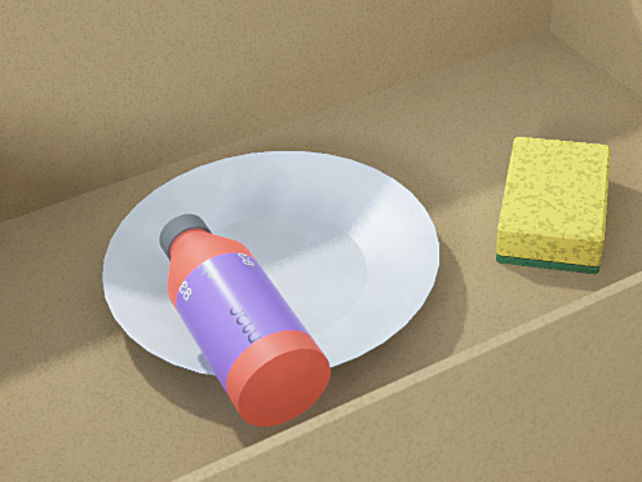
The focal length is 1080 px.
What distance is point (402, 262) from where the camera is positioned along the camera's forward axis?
0.679 m

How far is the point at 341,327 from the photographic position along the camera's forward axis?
25.53 inches

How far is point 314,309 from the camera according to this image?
665 millimetres

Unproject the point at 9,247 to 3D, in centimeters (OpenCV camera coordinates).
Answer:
(-21.1, 0.4, 73.2)

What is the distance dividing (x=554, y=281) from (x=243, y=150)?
0.255 metres

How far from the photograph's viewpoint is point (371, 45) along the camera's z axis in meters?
0.818

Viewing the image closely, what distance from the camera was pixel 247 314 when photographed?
56.2 centimetres

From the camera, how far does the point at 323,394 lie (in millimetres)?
619

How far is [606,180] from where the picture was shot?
70.3cm

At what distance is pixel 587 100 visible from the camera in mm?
823

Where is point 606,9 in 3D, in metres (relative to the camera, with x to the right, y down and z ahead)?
(0.217, -0.176, 0.823)

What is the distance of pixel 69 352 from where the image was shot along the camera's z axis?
0.656 metres

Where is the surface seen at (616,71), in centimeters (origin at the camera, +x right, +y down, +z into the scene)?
(22.9, -13.1, 83.8)
